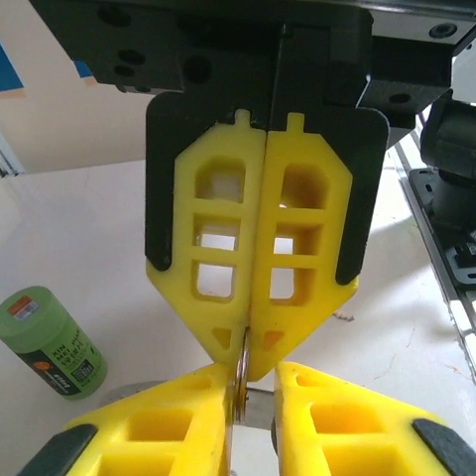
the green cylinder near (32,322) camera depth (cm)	29.6
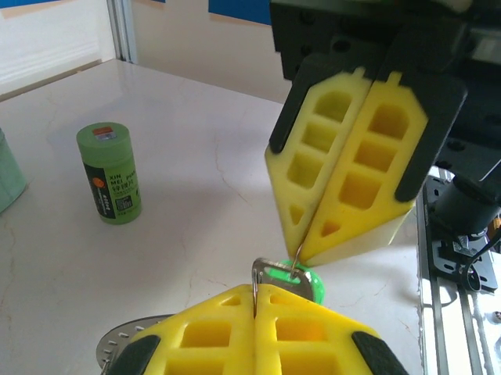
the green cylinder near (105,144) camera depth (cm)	29.3
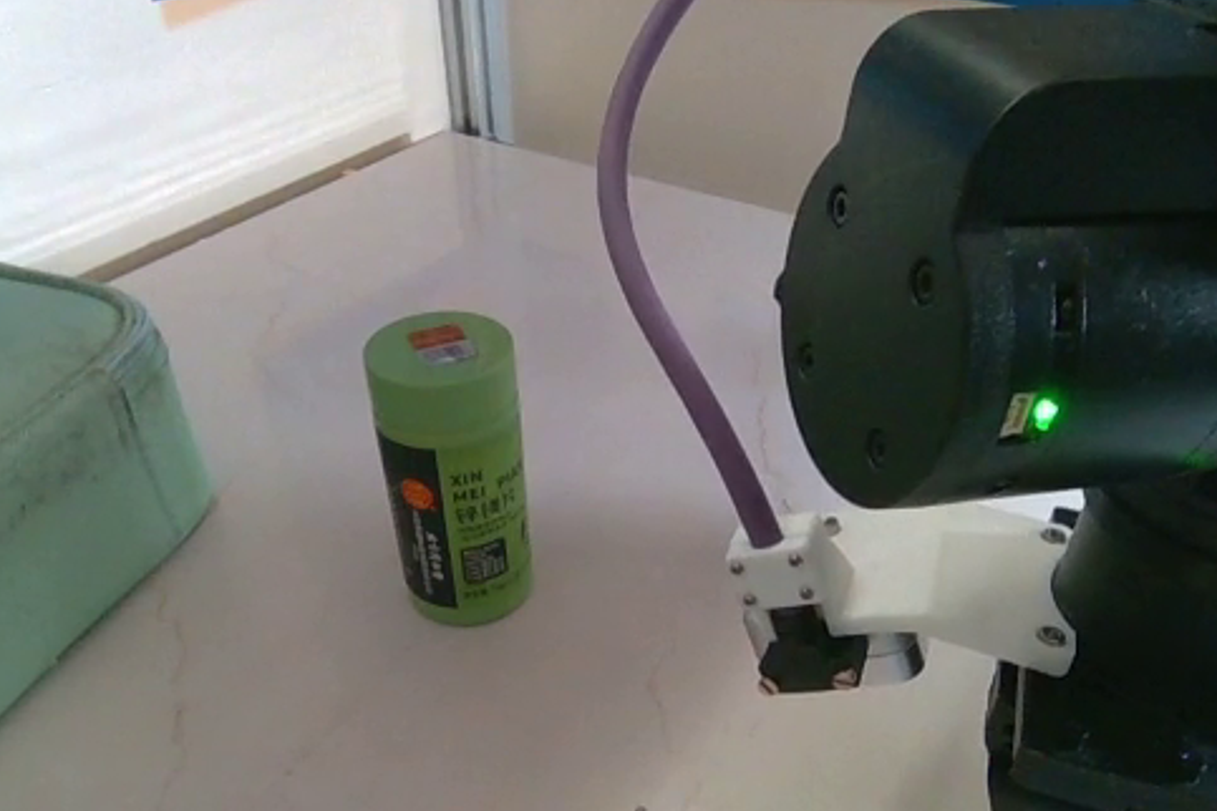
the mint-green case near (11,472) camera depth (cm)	32.0
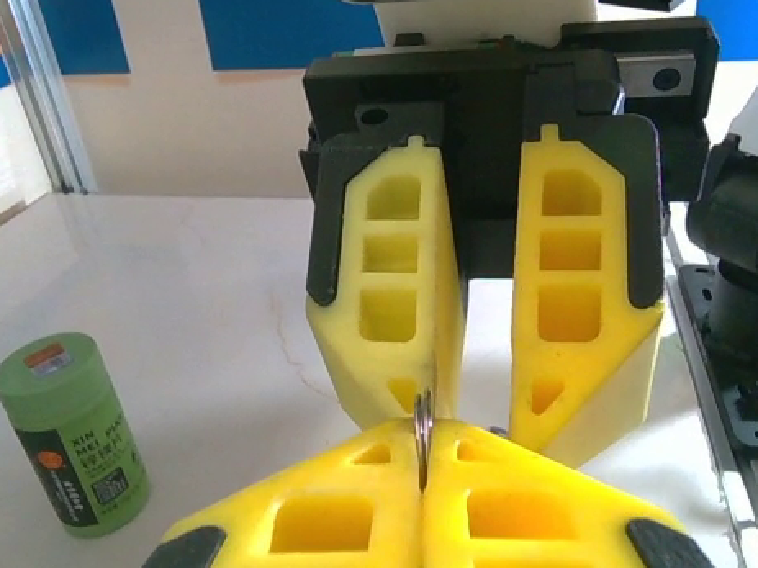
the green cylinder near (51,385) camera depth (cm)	31.5
